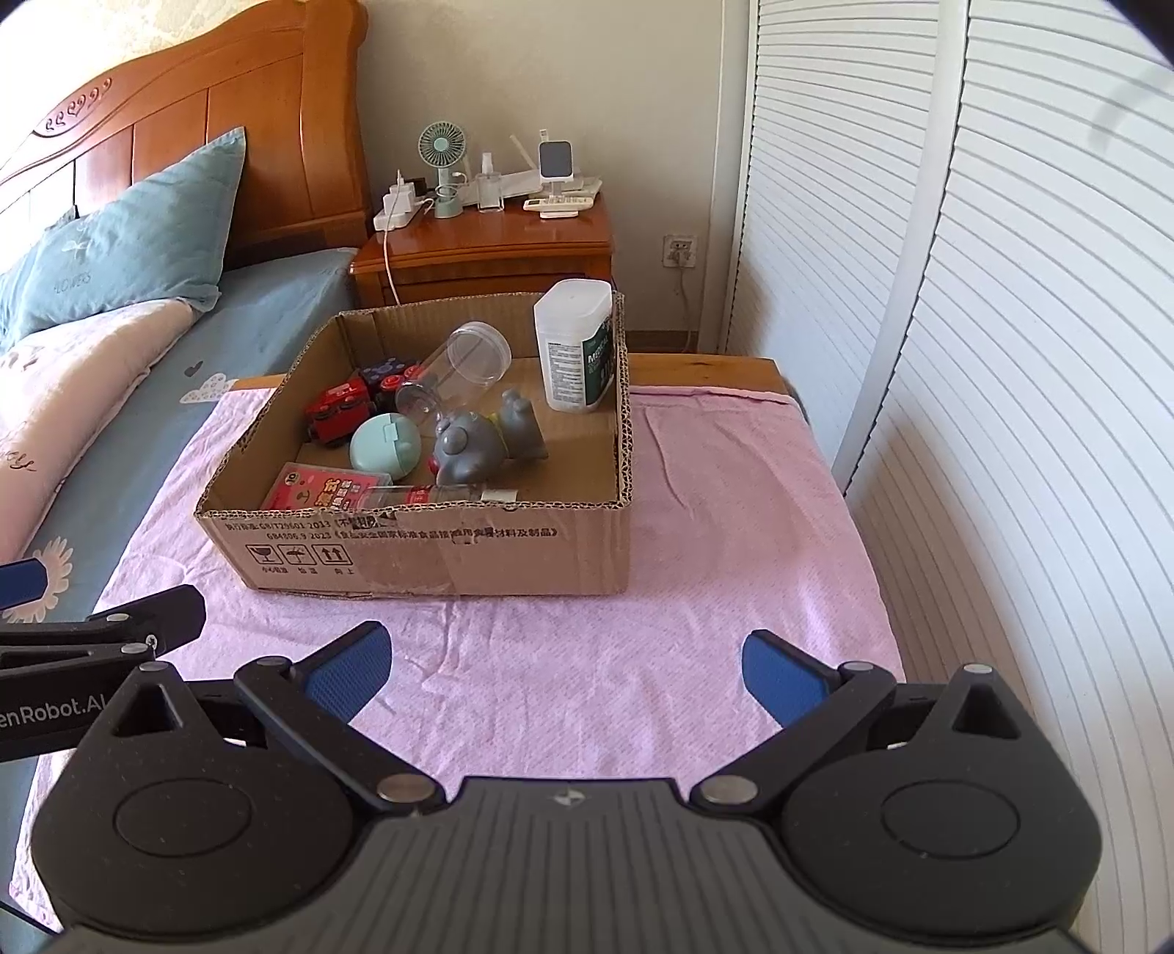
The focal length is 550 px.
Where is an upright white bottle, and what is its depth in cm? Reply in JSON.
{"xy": [577, 345], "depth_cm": 36.0}
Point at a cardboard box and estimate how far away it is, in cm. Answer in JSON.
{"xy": [440, 558], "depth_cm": 28.3}
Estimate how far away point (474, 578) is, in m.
0.296
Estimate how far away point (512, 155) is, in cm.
105.9
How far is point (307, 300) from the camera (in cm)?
82.1
